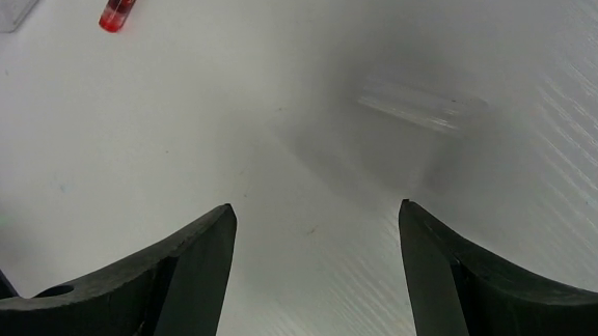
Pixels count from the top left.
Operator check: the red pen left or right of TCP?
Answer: Left
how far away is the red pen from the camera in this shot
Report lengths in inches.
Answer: Around 8.0 inches
